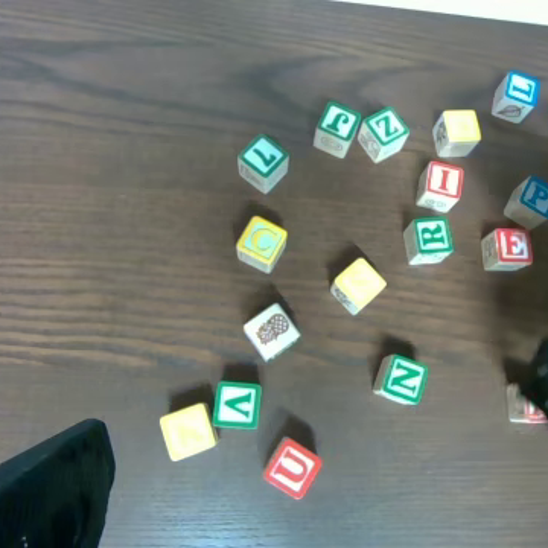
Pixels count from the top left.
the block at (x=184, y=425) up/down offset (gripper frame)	down: 7 in
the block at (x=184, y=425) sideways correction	left: 4 in
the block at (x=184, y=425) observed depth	13 in
